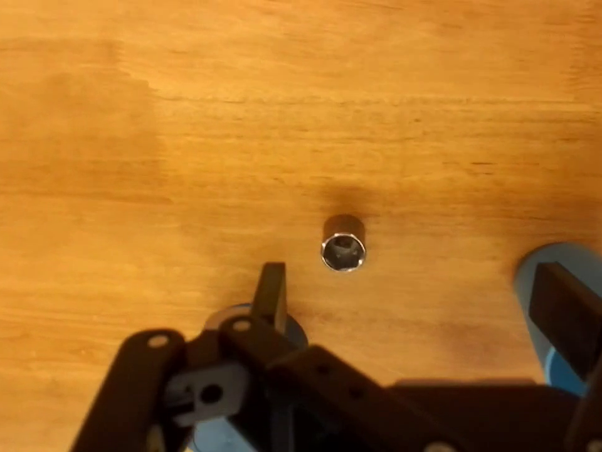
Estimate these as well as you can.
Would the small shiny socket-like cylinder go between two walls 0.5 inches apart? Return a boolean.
False
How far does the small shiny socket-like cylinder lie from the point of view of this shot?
10.7 inches.
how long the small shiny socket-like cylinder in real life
1.4 inches.
